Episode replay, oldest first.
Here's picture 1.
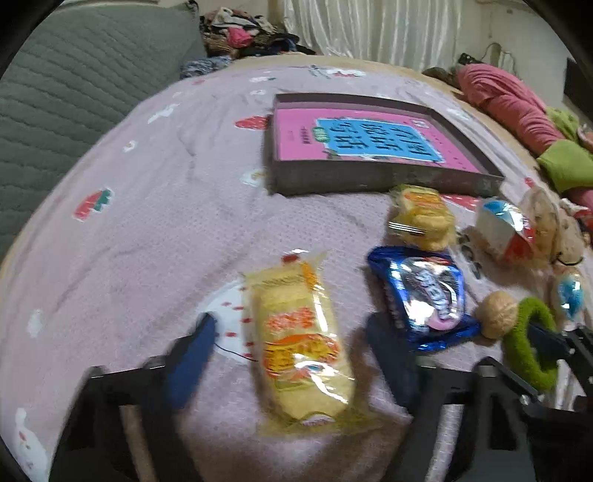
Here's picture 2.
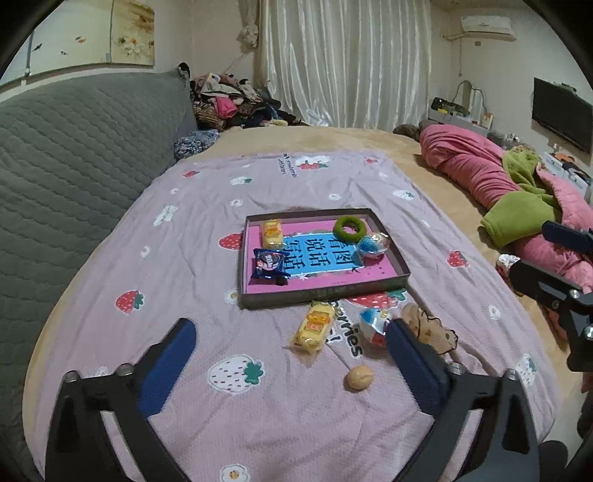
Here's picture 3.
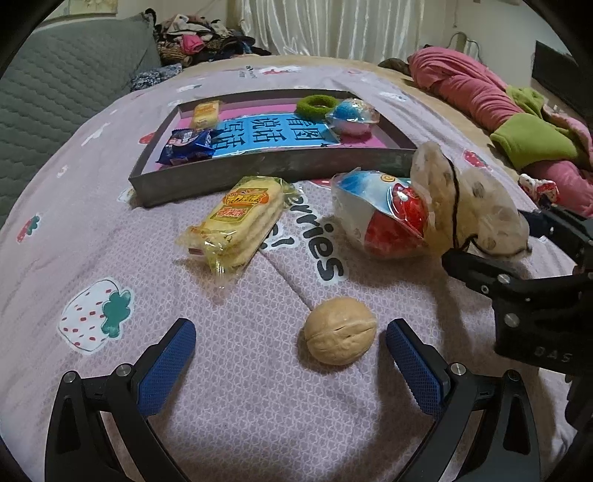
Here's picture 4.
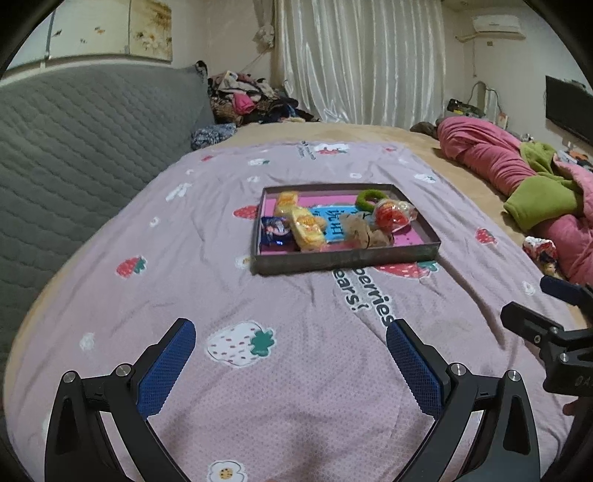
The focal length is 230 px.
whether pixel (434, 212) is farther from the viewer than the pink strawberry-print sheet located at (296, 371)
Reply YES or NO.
YES
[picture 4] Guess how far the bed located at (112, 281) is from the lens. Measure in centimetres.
29.7 centimetres
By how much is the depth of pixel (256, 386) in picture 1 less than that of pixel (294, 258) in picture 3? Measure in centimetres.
4.5 centimetres
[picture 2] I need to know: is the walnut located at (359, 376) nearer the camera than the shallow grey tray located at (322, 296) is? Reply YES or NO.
YES
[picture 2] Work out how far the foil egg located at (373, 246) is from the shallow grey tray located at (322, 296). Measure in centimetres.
14.1 centimetres
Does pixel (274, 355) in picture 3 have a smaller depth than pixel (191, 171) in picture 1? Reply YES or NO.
YES
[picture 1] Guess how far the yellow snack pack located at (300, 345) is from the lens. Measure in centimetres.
9.7 centimetres
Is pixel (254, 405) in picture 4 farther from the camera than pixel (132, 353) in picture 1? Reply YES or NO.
YES
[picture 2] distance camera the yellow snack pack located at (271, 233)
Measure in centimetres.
47.3 centimetres
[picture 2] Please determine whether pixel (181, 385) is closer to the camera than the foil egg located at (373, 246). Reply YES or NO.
YES
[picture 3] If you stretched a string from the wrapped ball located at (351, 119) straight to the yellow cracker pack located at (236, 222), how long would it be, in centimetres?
20.1 centimetres
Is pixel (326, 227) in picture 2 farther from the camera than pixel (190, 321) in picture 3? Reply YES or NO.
YES
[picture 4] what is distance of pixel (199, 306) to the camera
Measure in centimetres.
27.5 centimetres
